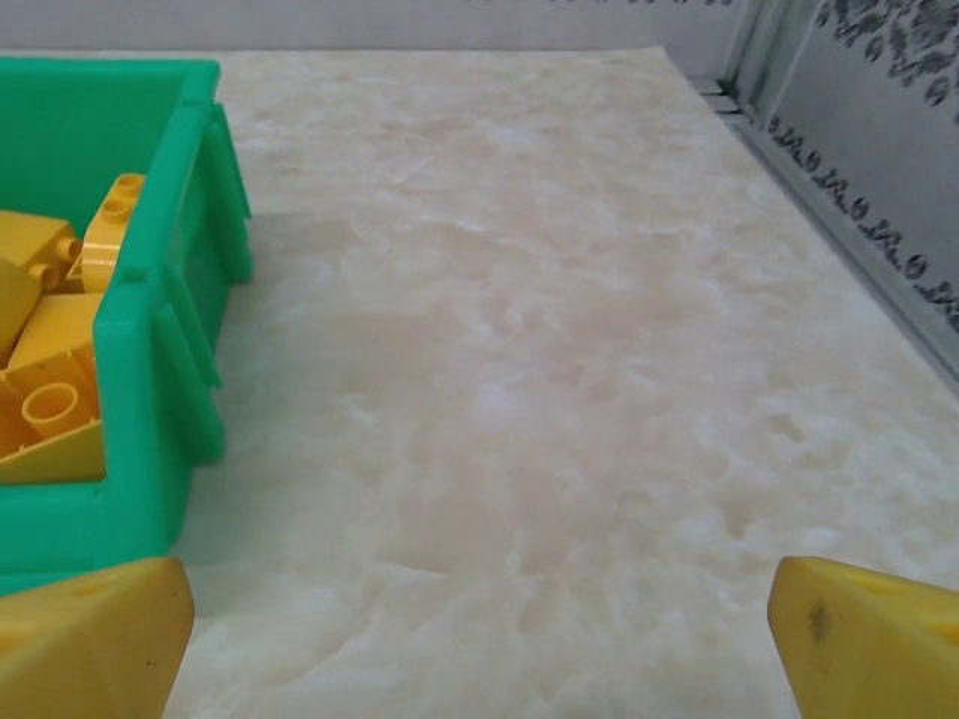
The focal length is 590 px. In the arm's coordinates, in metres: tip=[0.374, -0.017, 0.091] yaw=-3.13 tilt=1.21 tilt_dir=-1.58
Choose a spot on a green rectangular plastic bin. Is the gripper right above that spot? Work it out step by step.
Green rectangular plastic bin: at (81, 120)
Where the gripper would land: (469, 714)
Offset right in the picture ≈ -0.148 m
Offset up in the picture ≈ 0.179 m
Picture right, in the arm's axes = (cos(yaw), sin(yaw)) = (cos(-3.13), sin(-3.13)) = (-1.000, -0.012)
Picture up, in the arm's axes = (-sin(yaw), cos(yaw)) = (0.012, -1.000)
Move = offset right · picture right + offset up · picture up = -0.148 · (-1.000, -0.012) + 0.179 · (0.012, -1.000) = (0.150, -0.177) m
New position = tip + move = (0.374, -0.017) + (0.150, -0.177) = (0.524, -0.194) m
Length of the move = √(0.150² + (-0.177)²) = 0.232 m
Lined up (within 0.02 m)? 0.232 ≥ 0.02, so no
